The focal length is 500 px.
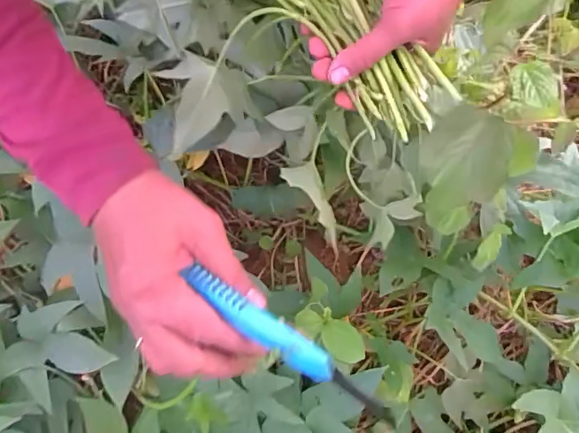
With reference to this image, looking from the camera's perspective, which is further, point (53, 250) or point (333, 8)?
point (53, 250)

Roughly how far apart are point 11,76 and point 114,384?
0.323m

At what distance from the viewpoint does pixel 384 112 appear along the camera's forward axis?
1.295ft

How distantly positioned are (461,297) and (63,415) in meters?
0.461

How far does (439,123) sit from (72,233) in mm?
378

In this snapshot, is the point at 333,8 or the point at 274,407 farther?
the point at 274,407

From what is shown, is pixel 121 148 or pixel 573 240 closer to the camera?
pixel 121 148

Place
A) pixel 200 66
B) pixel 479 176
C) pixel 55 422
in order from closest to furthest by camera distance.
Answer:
pixel 479 176
pixel 200 66
pixel 55 422

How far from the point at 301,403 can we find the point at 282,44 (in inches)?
14.23

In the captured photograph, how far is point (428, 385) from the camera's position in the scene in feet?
2.062

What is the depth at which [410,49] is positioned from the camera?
14.73 inches

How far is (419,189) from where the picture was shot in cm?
48.4

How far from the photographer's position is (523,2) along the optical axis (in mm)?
326

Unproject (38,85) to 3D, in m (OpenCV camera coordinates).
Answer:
(-0.151, -0.079, 0.307)

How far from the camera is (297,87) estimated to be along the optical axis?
528 millimetres

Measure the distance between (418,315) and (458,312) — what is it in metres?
0.178

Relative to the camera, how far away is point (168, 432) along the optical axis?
0.512 meters

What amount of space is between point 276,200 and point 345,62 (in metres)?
0.278

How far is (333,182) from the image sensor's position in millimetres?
495

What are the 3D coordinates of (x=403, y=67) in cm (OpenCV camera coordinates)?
(8.7, -11.3, 38.0)

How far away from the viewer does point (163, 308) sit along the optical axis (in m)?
0.295

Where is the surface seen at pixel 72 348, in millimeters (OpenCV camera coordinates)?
(-227, 138, 526)

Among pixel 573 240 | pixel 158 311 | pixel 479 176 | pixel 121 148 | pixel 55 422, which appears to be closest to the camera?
pixel 158 311
